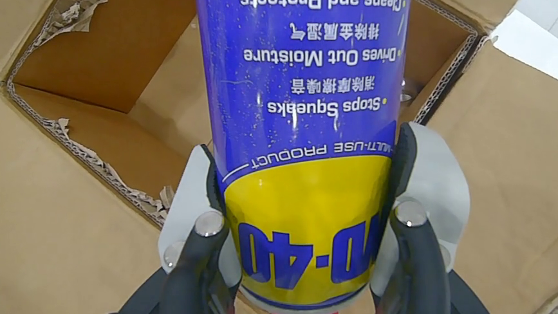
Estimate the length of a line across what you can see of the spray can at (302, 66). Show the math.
Physical size ≈ 5.6 cm
Endpoints: (203, 66), (403, 66)
Size in pixels = 403 - 203 = 200 px
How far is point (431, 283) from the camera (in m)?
0.068
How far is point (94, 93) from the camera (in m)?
0.331
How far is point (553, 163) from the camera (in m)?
0.179
